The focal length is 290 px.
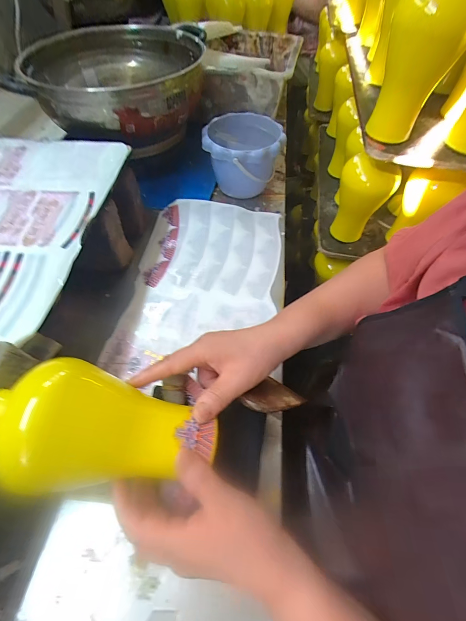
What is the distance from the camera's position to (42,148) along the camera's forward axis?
0.483 m

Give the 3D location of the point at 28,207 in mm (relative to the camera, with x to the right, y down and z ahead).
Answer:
(-280, -141, 401)

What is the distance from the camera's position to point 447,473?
0.185 metres

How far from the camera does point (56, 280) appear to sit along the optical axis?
1.093 feet

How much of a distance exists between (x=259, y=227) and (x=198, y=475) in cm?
46.9

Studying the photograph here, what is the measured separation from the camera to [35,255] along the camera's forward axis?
355mm

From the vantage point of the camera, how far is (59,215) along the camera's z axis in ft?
1.283

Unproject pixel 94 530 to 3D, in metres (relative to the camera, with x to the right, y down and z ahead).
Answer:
(-0.149, 0.238, 0.316)

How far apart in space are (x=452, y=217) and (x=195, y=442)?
0.934 ft

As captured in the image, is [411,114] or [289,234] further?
[289,234]

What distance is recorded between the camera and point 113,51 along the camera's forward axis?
0.697 metres

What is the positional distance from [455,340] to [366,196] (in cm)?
44.7

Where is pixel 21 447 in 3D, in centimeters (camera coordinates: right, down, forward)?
(-15.7, 10.2, 21.7)

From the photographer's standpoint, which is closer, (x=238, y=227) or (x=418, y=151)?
(x=418, y=151)

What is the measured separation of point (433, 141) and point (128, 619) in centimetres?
74.0

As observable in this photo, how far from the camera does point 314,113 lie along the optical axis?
1128mm

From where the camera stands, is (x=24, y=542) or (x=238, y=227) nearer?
(x=24, y=542)

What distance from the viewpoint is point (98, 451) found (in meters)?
0.231

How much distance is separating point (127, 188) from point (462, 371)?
49.2 centimetres

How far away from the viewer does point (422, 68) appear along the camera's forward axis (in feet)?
1.277

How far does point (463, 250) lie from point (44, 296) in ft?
1.295

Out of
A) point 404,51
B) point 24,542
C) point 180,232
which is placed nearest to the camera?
point 24,542

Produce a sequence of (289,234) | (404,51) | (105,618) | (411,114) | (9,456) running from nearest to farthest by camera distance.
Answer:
(9,456) < (105,618) < (404,51) < (411,114) < (289,234)
